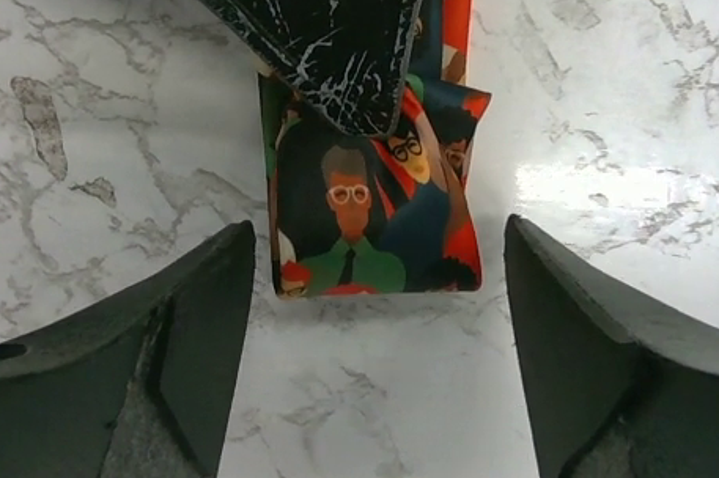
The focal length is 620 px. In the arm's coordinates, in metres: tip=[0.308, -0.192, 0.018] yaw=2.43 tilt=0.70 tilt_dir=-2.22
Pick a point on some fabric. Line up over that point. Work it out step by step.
Fabric: pixel (367, 214)
Going straight down, the gripper lands at: (378, 235)
Error right in the picture ≈ -0.001 m
Error up in the picture ≈ 0.009 m
Picture right, in the arm's axes = (cos(yaw), sin(yaw)) = (cos(2.43), sin(2.43)) = (-0.757, 0.653)
Picture up, in the arm's axes = (-sin(yaw), cos(yaw)) = (-0.653, -0.757)
Move = error right * picture right + error up * picture up = -0.001 * (-0.757, 0.653) + 0.009 * (-0.653, -0.757) = (-0.005, -0.007) m
New position = tip + move = (0.308, -0.192) + (-0.005, -0.007) = (0.303, -0.199) m
Length of the move = sqrt((-0.005)^2 + (-0.007)^2) = 0.009 m
Lined up to begin with (within 0.02 m)? 0.009 < 0.02, so yes
